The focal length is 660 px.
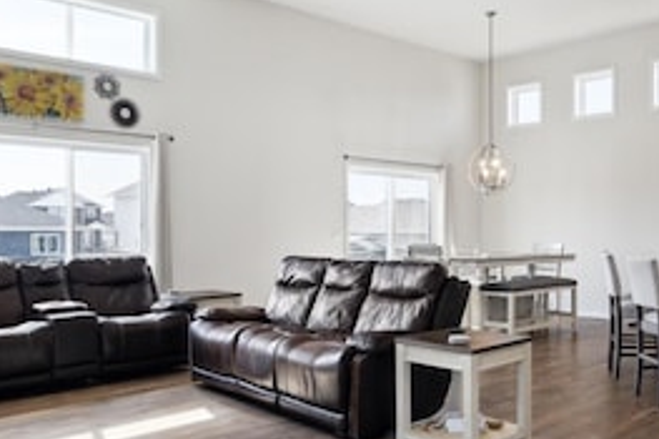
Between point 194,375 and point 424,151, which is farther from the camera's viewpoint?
point 424,151

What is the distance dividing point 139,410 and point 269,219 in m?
3.33

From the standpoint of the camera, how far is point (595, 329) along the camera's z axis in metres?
7.40

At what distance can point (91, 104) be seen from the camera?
6.55 metres

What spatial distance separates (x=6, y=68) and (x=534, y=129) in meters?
6.48

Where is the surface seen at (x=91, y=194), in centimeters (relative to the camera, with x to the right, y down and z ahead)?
(-216, -22, 669)

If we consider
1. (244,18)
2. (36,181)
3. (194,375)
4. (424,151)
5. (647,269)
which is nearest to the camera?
(647,269)

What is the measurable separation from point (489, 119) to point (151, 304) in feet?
19.2

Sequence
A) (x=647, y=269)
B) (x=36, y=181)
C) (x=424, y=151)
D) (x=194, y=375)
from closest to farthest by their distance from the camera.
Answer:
(x=647, y=269) → (x=194, y=375) → (x=36, y=181) → (x=424, y=151)

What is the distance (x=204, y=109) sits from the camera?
7.23 meters

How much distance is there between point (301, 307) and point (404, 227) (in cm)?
452

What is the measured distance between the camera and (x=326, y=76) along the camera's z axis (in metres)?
8.30

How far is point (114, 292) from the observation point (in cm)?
610

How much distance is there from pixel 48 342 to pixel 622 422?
4094 mm

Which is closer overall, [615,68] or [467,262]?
[467,262]

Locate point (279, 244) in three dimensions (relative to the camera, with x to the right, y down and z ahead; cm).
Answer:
(-51, 30, 780)

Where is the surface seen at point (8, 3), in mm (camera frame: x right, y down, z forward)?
(-2674, -1840, 6271)

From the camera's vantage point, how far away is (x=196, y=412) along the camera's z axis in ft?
15.0

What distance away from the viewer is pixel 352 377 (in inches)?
149

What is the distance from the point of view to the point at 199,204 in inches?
283

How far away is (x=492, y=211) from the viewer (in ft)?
32.4

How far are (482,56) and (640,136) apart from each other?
2.80 meters

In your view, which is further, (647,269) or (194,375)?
(194,375)
